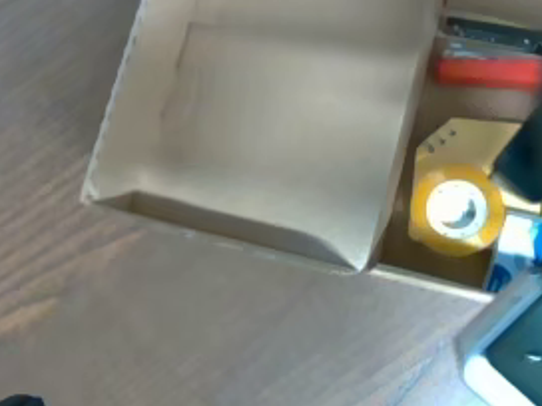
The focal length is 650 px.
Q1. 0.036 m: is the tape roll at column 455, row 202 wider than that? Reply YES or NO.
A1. YES.

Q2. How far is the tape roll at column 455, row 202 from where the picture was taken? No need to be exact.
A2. 39 cm.

